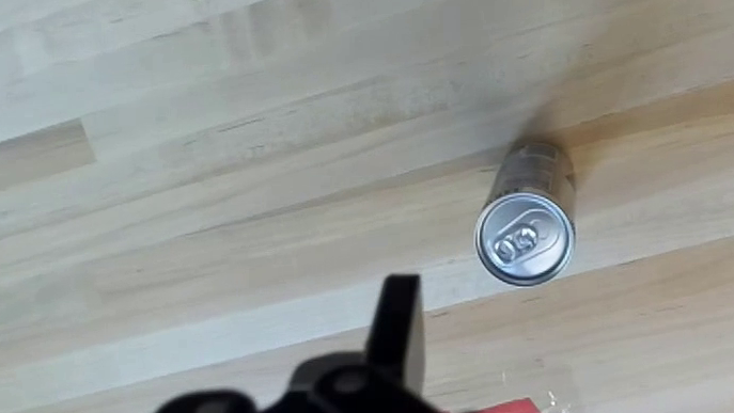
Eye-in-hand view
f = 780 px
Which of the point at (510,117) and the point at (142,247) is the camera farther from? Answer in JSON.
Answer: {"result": "point at (142,247)"}
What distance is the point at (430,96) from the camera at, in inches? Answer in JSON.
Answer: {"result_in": 20.7}
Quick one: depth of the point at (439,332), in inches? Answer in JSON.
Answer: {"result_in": 22.4}
